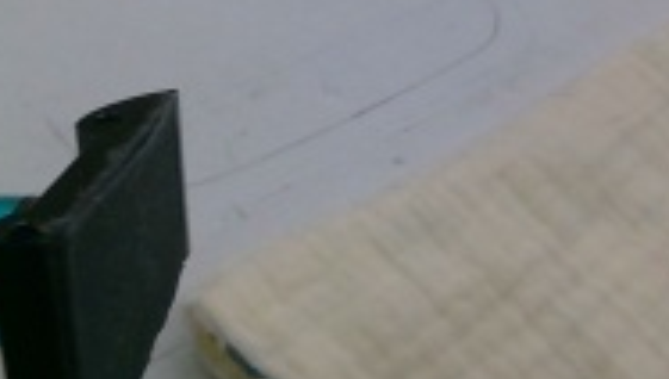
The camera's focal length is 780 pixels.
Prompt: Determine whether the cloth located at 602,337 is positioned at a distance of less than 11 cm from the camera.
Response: no

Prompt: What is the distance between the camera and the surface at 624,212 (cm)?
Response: approx. 20.3 cm

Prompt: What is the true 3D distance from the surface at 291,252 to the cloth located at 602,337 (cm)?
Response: approx. 7.4 cm

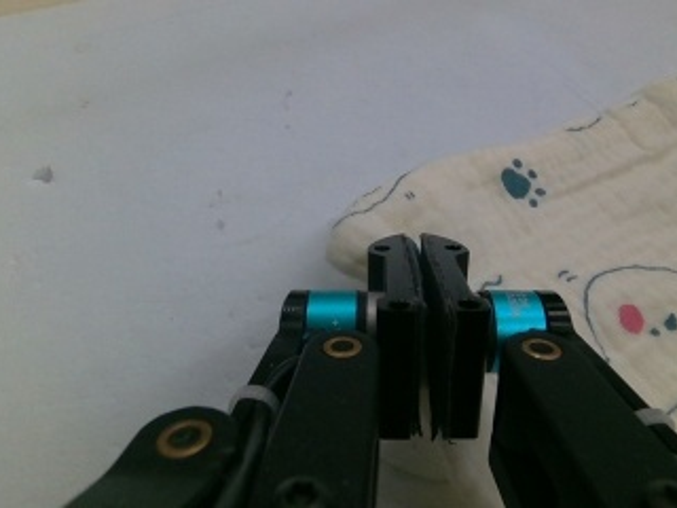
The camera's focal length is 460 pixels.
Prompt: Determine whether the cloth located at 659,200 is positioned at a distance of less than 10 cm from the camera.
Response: no

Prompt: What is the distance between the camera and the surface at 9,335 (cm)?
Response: approx. 12.6 cm

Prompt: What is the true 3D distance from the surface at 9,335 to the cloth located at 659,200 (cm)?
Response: approx. 20.8 cm

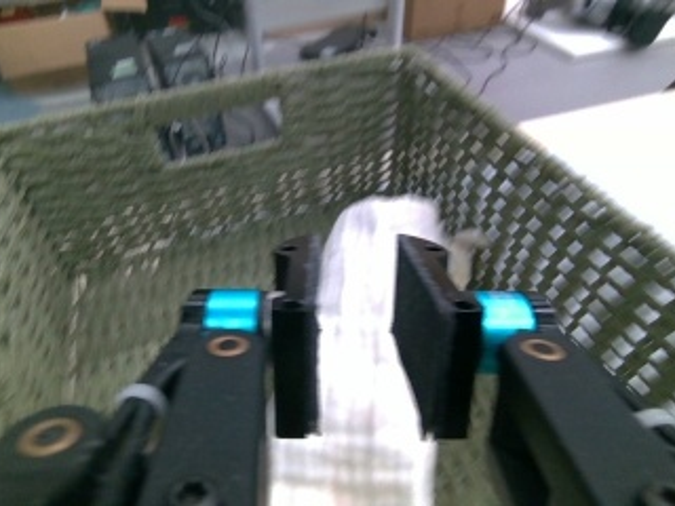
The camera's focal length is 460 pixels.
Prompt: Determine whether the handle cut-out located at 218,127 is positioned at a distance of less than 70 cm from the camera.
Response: no

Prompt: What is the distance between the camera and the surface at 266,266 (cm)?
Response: approx. 31.6 cm

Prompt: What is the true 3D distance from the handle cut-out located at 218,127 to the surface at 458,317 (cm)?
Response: approx. 168.2 cm

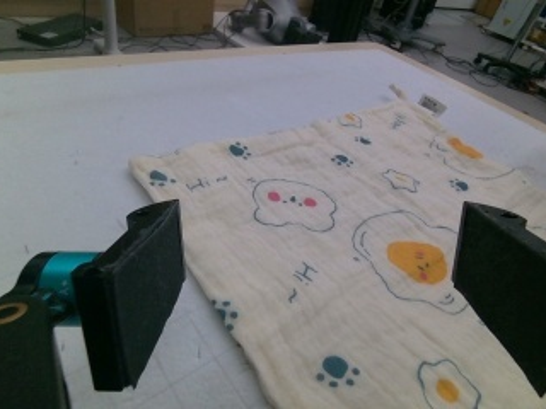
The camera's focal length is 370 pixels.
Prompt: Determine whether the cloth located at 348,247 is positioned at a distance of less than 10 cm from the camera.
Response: no

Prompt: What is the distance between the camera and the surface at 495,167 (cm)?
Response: approx. 33.5 cm

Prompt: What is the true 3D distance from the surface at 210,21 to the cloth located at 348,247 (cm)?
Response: approx. 252.6 cm

